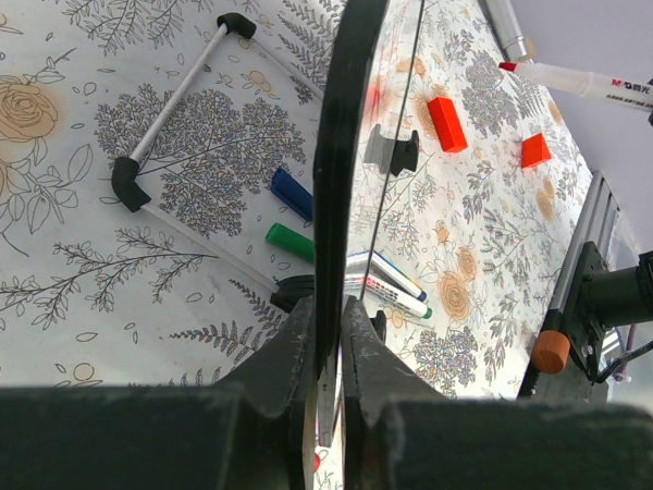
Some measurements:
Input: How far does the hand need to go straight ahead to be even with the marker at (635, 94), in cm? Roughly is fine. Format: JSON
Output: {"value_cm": 9}
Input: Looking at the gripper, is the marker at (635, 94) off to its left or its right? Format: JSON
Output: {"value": "right"}
